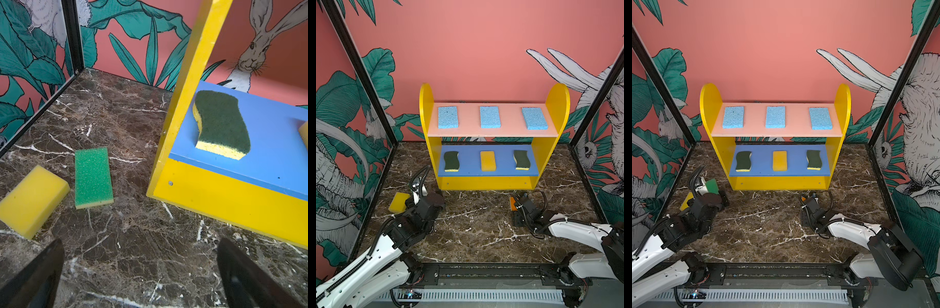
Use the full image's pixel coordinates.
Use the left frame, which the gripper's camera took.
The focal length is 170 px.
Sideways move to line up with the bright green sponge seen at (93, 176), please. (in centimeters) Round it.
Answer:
left: 9
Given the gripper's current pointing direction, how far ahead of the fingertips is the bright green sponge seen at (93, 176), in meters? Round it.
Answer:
0.22
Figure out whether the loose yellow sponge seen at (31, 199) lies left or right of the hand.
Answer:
left
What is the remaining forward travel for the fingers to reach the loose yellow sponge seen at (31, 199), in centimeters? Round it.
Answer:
17
